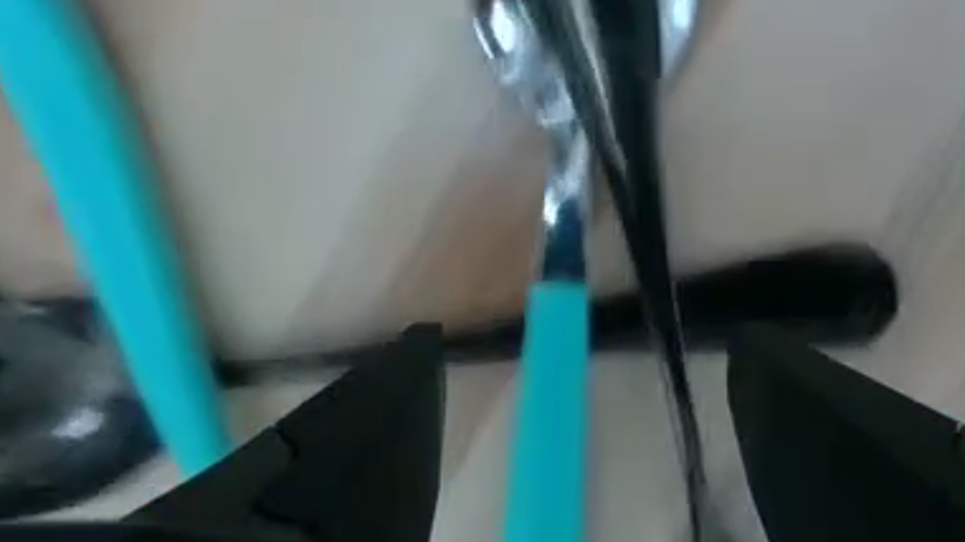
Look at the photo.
To place the dark shiny spoon seen at <637, 186> at the horizontal centre of the image, should we move it left or right?
left
which way does the dark shiny spoon seen at <637, 186> move in the image to get to the turquoise-handled spoon seen at <555, 388>, up or down?
down
